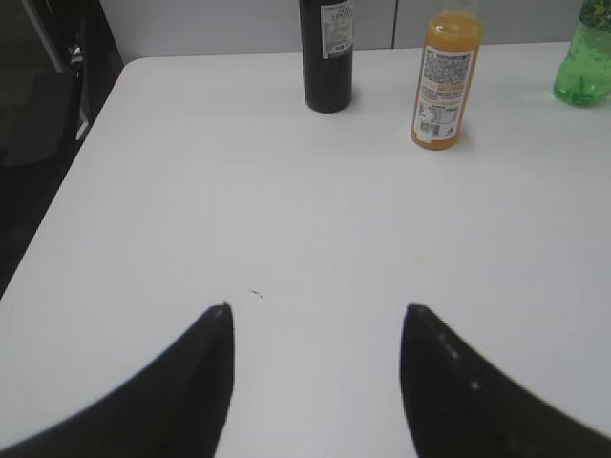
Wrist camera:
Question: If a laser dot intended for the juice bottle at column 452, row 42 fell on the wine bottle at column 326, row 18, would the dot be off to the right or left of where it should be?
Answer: Left

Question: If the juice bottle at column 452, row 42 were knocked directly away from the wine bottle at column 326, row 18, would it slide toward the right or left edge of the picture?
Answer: Right

